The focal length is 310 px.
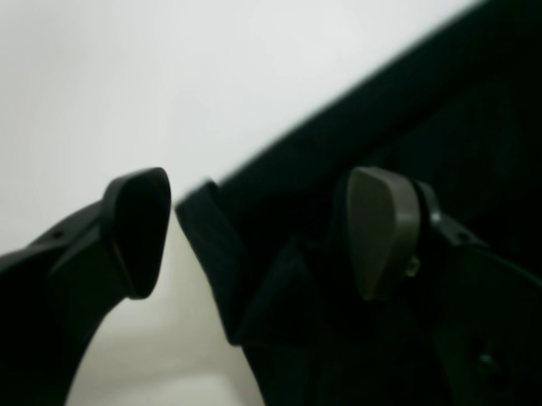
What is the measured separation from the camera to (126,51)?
175 millimetres

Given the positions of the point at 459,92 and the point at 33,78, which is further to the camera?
the point at 33,78

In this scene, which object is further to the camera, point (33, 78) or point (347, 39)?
point (33, 78)

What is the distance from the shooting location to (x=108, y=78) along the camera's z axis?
183mm

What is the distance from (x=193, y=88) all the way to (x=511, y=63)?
0.487ft

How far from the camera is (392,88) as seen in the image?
0.140 metres

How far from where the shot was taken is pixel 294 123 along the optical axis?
0.156 m

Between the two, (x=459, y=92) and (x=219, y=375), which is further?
(x=219, y=375)

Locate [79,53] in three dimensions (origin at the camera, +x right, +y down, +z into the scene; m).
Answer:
(-0.116, -0.091, 0.184)

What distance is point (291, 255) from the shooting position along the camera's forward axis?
173 mm

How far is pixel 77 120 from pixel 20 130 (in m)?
0.047

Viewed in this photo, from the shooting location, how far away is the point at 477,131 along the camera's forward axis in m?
0.141

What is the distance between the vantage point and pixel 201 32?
0.521 ft

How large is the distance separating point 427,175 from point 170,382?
0.234 meters

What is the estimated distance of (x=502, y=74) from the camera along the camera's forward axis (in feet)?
0.432

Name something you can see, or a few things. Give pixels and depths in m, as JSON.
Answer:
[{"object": "t-shirt", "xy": [464, 113], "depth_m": 0.140}]

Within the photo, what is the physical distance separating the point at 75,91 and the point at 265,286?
169 mm

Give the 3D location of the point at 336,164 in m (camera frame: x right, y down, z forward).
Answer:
(0.034, -0.020, 0.158)
